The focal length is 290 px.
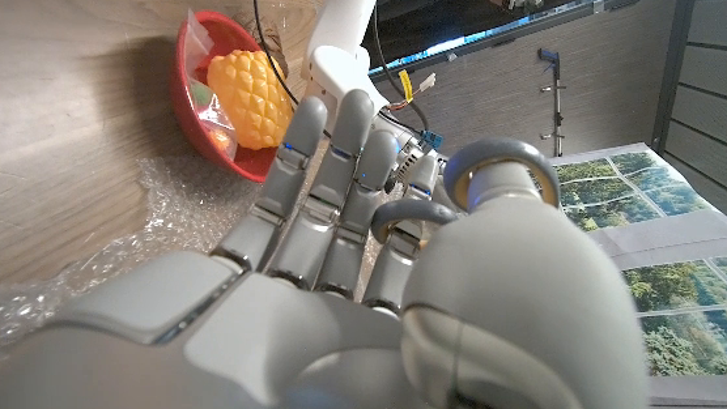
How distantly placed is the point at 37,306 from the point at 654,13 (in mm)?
2475

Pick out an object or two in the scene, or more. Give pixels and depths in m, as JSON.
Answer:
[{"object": "bowl", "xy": [199, 71], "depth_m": 0.298}]

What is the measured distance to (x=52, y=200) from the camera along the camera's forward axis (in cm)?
20.2

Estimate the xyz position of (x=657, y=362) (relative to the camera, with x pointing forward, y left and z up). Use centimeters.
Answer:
(45.7, -49.7, -24.8)

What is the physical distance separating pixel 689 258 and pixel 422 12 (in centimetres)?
167.0

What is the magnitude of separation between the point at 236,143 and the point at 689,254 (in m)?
0.873

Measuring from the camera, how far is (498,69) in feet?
6.063

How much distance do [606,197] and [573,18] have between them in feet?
4.467

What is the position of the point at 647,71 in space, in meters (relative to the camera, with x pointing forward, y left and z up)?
(1.681, -1.668, 0.718)

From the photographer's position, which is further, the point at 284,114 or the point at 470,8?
the point at 470,8

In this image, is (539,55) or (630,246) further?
(539,55)

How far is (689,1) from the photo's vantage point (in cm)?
150.0

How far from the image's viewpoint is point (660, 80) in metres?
1.685

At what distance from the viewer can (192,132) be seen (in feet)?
0.903

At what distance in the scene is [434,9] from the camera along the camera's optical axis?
173.6 centimetres

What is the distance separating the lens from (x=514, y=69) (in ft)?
5.999

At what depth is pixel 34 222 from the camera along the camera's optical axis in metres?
0.191

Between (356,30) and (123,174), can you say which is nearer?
(123,174)
